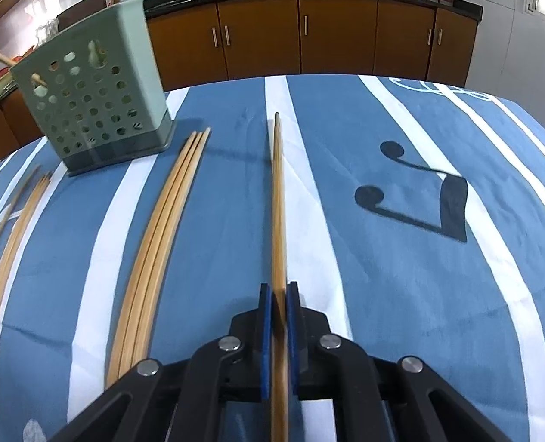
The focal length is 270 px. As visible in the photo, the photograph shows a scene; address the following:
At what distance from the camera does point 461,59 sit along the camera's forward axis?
3.719 feet

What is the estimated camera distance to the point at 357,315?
120mm

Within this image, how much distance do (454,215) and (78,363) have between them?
26.2cm

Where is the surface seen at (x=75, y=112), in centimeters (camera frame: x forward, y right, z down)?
(17.4, -17.6, -9.8)

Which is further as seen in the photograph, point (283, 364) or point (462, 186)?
point (462, 186)

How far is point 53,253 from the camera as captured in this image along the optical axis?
159 mm

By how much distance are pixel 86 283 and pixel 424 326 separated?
0.667ft

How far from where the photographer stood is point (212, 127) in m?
0.24

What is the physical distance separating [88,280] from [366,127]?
0.864 ft

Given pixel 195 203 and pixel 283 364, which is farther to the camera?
pixel 195 203

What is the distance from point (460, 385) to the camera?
0.09m

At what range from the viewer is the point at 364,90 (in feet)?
0.95

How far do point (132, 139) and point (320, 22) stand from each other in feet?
4.16

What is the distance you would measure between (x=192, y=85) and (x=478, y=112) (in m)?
1.30

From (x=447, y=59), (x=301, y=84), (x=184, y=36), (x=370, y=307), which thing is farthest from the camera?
(x=447, y=59)

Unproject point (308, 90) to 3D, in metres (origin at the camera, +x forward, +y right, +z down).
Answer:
(0.288, 0.042, -0.156)

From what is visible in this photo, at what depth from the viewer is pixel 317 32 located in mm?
1065

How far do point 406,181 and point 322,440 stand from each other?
6.92 inches

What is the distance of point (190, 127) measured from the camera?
247mm

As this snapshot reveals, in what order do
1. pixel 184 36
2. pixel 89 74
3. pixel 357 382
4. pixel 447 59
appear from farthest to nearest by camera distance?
pixel 447 59 → pixel 184 36 → pixel 89 74 → pixel 357 382

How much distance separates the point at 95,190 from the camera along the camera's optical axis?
0.662ft

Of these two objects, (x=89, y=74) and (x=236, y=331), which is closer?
(x=236, y=331)

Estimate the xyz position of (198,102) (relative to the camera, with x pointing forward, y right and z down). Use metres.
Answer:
(0.286, -0.089, -0.142)
